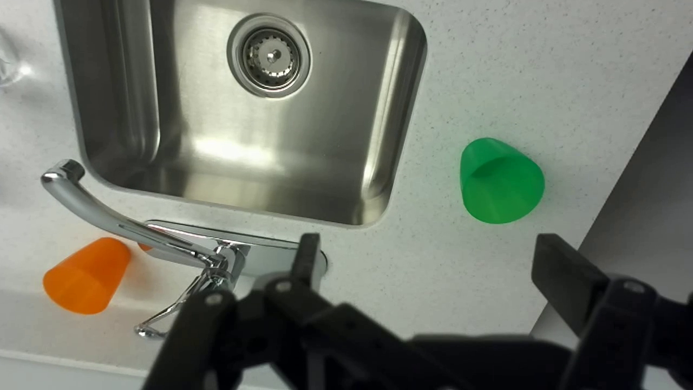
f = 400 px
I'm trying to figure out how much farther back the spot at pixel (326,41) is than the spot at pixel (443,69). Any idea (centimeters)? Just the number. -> 13.9
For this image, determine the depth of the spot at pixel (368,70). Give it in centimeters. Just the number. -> 56.1
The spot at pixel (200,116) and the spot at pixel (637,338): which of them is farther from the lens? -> spot at pixel (200,116)
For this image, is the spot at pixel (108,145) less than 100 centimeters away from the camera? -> Yes.
